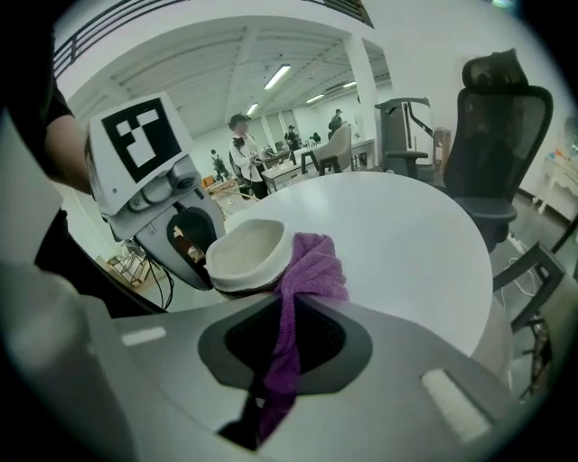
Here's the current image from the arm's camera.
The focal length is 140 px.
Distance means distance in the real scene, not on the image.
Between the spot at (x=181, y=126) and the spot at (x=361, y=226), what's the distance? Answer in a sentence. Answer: The direct distance between the spot at (x=181, y=126) and the spot at (x=361, y=226) works out to 26.7 cm.
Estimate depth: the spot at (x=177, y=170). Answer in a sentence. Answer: The spot at (x=177, y=170) sits 9.5 cm from the camera.
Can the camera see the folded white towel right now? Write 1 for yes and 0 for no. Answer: 0
